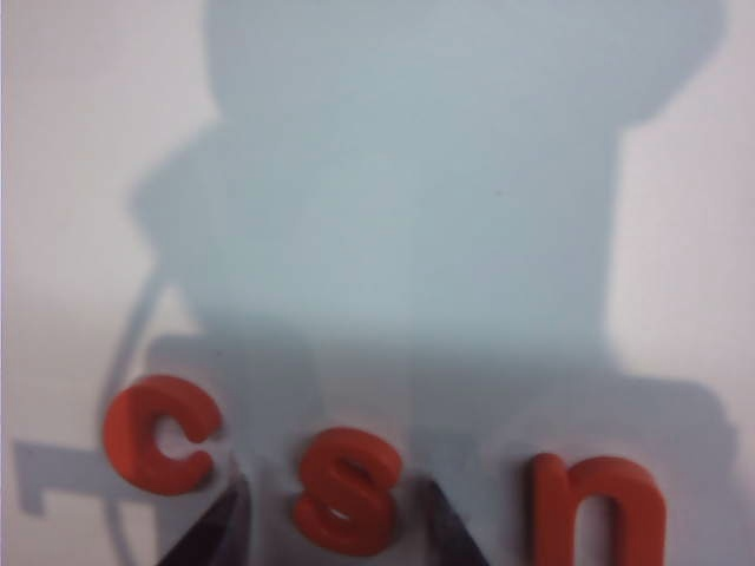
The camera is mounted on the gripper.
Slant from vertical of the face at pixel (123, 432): 80°
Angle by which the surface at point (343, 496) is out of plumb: 86°
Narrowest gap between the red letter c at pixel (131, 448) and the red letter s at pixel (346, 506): 18 mm
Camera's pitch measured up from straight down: 16°
